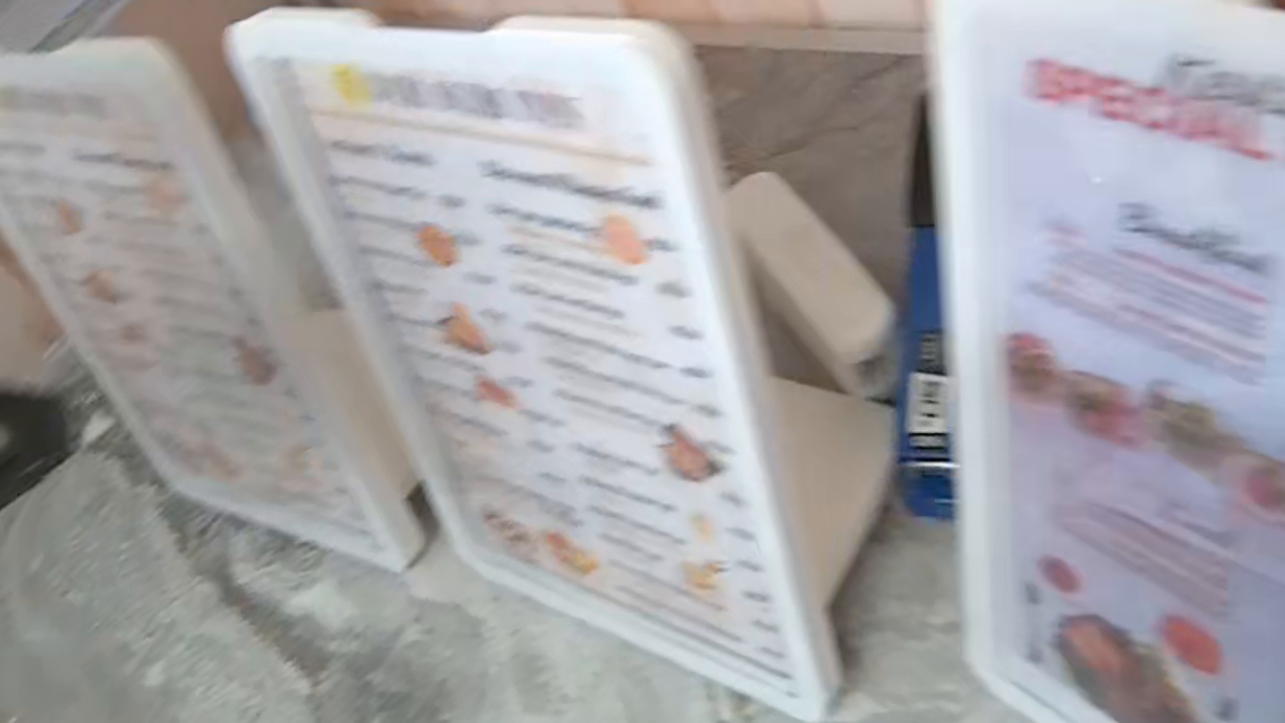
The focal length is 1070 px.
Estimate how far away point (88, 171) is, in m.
0.389
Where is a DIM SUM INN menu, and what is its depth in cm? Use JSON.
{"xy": [505, 191], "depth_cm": 28.2}
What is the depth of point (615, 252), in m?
0.268
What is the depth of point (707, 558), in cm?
32.2
